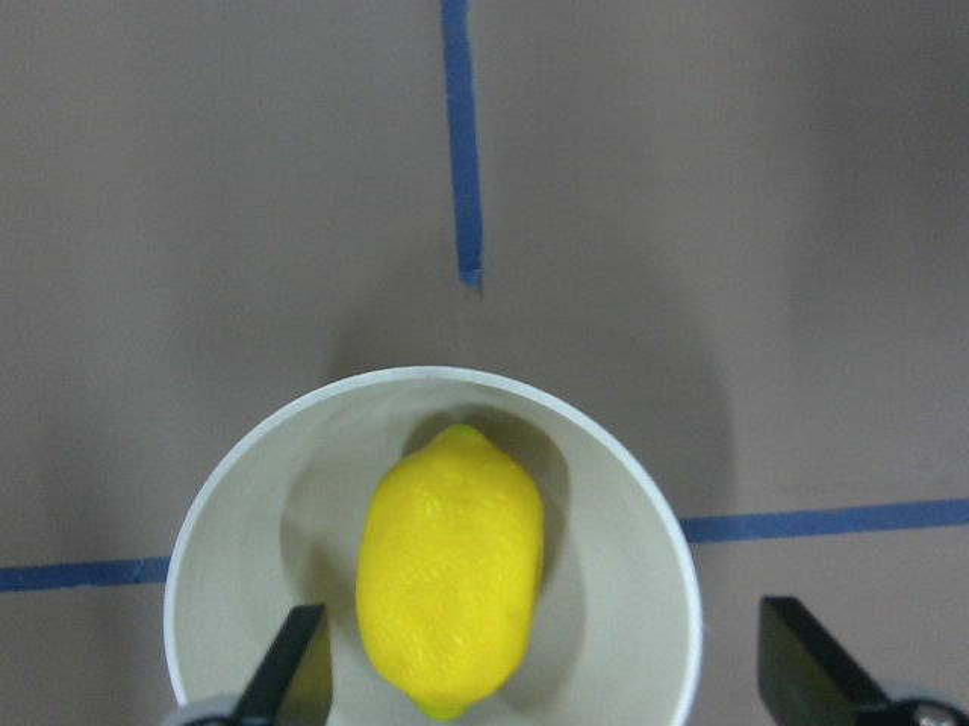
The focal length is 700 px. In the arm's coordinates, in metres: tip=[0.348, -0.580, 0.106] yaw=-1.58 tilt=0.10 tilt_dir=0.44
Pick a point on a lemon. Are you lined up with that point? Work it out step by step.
Lemon: pixel (448, 573)
Going straight down, the gripper lands at: (535, 551)
Error right in the picture ~ -0.025 m
Error up in the picture ~ -0.004 m
Picture right, in the arm's axes = (cos(yaw), sin(yaw)) = (cos(-1.58), sin(-1.58)) = (-0.009, -1.000)
Picture up, in the arm's axes = (-sin(yaw), cos(yaw)) = (1.000, -0.009)
Move = error right * picture right + error up * picture up = -0.025 * (-0.009, -1.000) + (-0.004) * (1.000, -0.009) = (-0.004, 0.025) m
Target = tip + move = (0.348, -0.580) + (-0.004, 0.025) = (0.344, -0.555) m
Length of the move = sqrt((-0.004)**2 + 0.025**2) = 0.025 m
Lined up (within 0.02 m)? 0.025 >= 0.02, so no
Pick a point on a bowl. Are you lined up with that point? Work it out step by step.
Bowl: pixel (270, 533)
Going straight down, the gripper lands at: (535, 551)
Error right in the picture ~ -0.088 m
Error up in the picture ~ 0.001 m
Picture right, in the arm's axes = (cos(yaw), sin(yaw)) = (cos(-1.58), sin(-1.58)) = (-0.009, -1.000)
Picture up, in the arm's axes = (-sin(yaw), cos(yaw)) = (1.000, -0.009)
Move = error right * picture right + error up * picture up = -0.088 * (-0.009, -1.000) + 0.001 * (1.000, -0.009) = (0.002, 0.088) m
Target = tip + move = (0.348, -0.580) + (0.002, 0.088) = (0.350, -0.492) m
Length of the move = sqrt(0.002**2 + 0.088**2) = 0.088 m
Lined up (within 0.02 m)? 0.088 >= 0.02, so no
